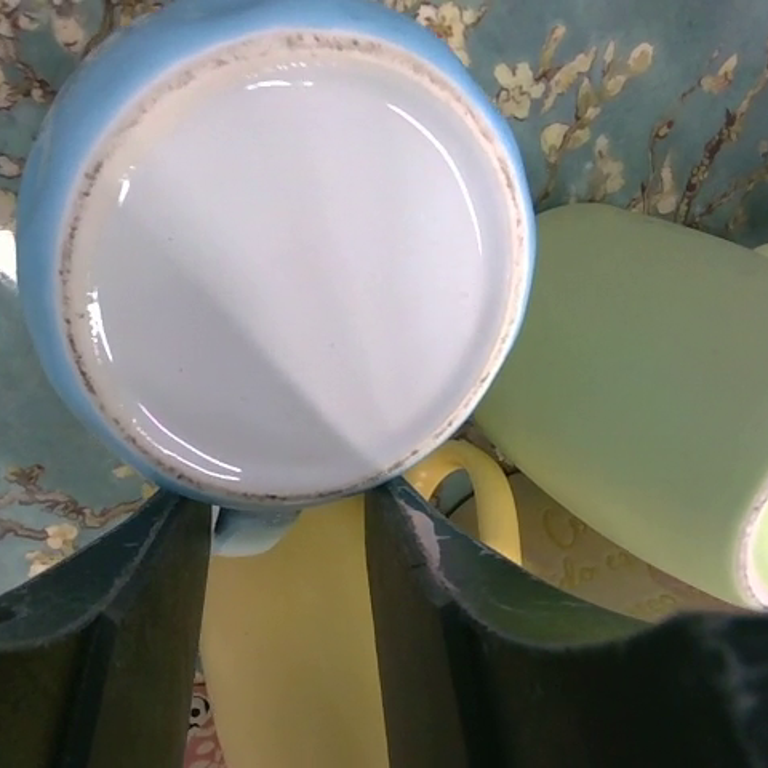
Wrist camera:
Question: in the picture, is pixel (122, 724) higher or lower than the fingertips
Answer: lower

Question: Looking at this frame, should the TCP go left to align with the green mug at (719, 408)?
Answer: no

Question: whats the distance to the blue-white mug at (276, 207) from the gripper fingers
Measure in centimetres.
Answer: 6.9 centimetres

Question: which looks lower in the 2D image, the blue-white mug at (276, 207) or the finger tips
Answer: the finger tips

